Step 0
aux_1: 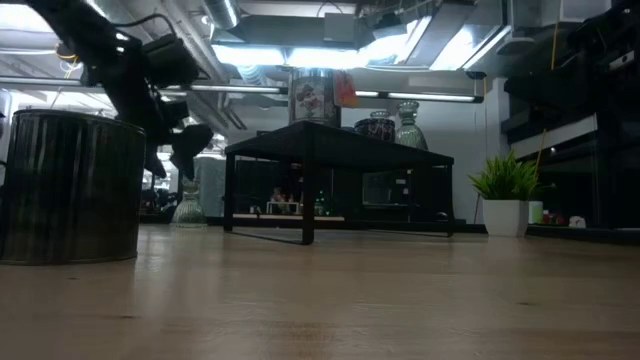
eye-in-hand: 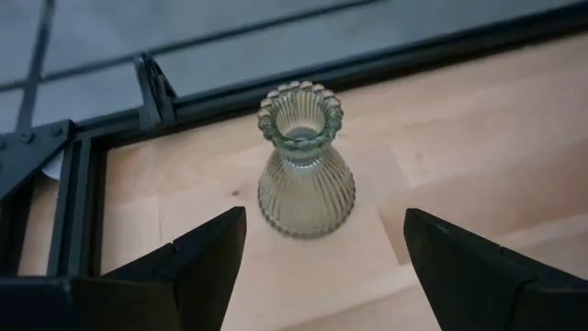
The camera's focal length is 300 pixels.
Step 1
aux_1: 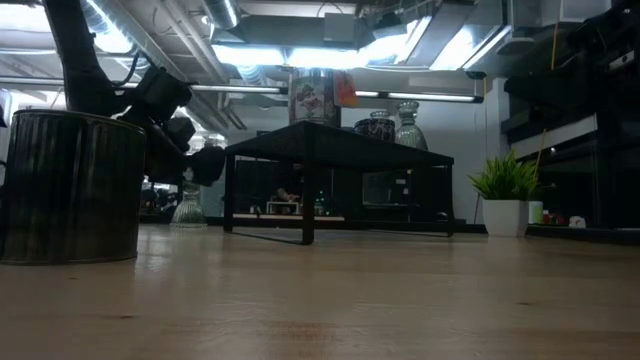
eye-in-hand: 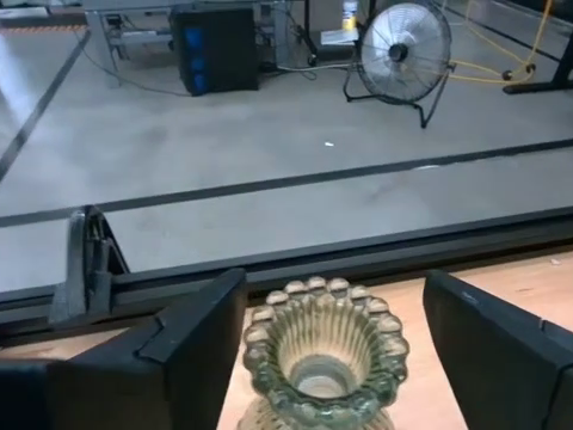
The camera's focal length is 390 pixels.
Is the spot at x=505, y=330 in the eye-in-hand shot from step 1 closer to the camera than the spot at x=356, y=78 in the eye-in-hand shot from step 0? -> yes
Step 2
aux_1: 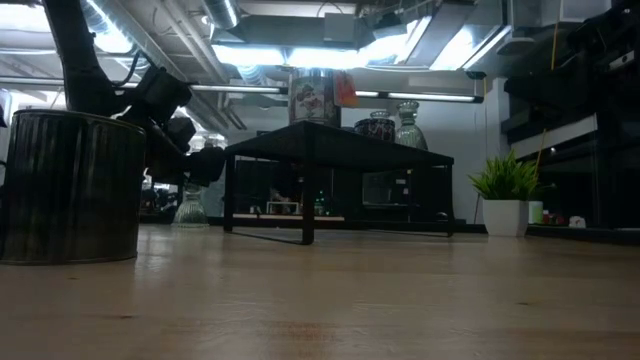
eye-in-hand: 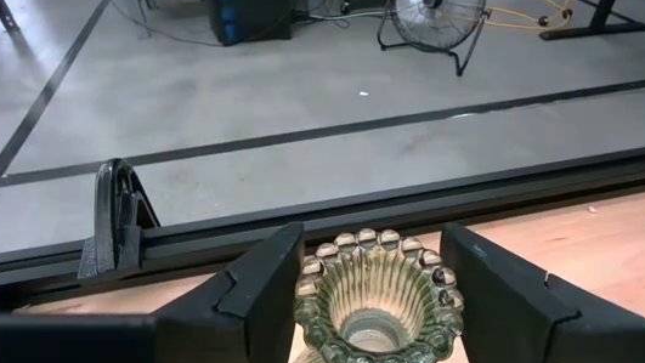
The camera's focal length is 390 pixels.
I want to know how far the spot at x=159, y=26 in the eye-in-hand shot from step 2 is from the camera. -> 103.1 in
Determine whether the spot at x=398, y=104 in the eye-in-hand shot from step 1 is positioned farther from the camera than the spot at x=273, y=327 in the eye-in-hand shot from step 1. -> yes
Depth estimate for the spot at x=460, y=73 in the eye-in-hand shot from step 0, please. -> 10.1 in
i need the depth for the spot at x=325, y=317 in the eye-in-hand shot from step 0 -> 6.9 in
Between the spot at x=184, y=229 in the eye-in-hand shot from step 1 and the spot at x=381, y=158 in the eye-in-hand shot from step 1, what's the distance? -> 38.0 in
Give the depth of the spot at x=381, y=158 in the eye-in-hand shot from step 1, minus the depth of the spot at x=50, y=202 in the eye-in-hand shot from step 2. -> 15.5 in
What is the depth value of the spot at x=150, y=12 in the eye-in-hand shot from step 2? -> 110.8 in
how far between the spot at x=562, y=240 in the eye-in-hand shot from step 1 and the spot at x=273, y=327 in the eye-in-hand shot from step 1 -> 8.4 in
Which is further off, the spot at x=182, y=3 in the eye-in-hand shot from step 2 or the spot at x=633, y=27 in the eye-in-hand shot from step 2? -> the spot at x=182, y=3 in the eye-in-hand shot from step 2
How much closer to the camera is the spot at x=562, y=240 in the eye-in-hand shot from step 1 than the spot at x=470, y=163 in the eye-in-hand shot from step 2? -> 51.0 in
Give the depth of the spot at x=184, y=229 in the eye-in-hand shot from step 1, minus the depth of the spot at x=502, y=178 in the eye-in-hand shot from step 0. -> 50.3 in
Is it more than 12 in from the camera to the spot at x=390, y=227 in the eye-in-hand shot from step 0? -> no
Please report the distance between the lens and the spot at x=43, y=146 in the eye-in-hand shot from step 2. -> 66.4 in
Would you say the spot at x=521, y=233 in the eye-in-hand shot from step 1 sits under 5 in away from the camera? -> no
